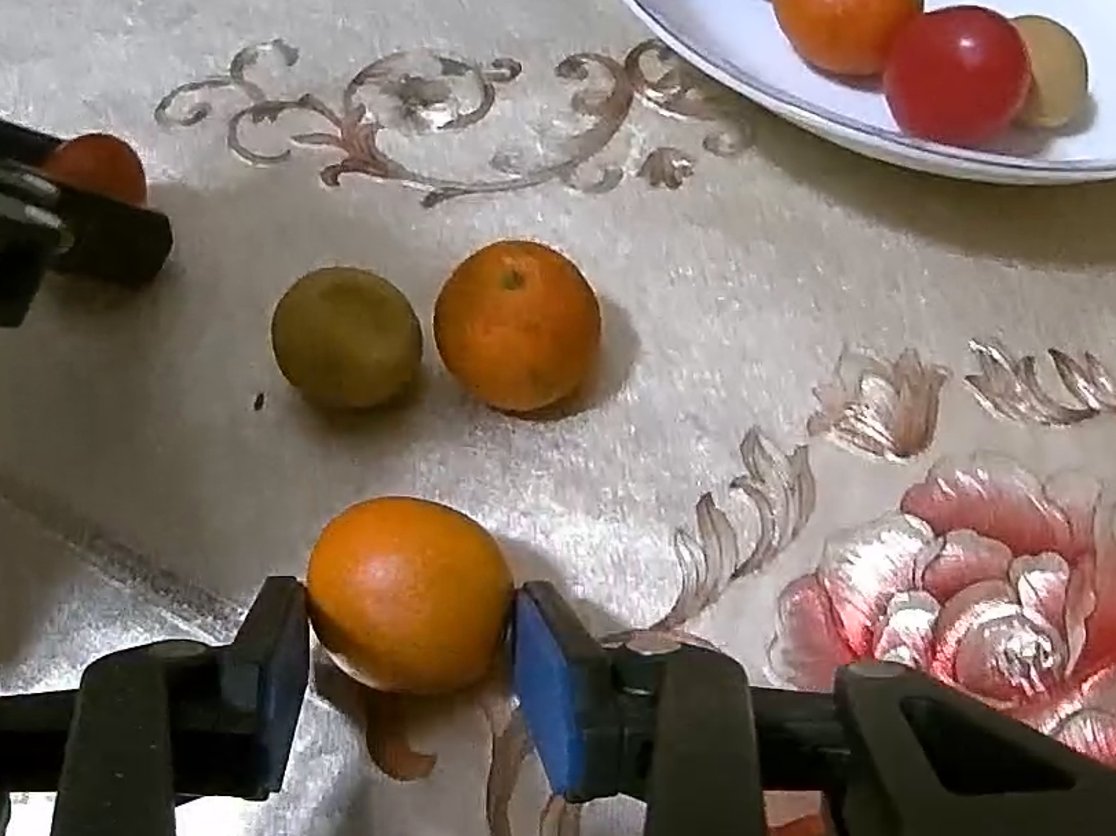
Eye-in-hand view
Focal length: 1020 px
The span of the yellowish fruit at pixel (x=344, y=327) from edge to edge is 0.028 m.
From where the picture was taken, the dark red tomato at pixel (x=957, y=73) is about 0.173 m away.
The z-distance from the camera to the yellowish fruit at pixel (x=344, y=327) is 0.183 m.
